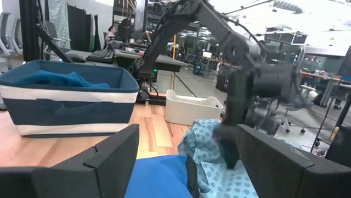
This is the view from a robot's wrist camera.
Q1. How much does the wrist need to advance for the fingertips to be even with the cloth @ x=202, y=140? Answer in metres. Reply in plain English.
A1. The fingertips would come level with the cloth @ x=202, y=140 after a forward move of 0.223m.

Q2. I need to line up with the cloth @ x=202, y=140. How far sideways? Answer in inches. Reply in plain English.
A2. The arm's lateral step to align the jaws with the cloth @ x=202, y=140 is 1.9in right.

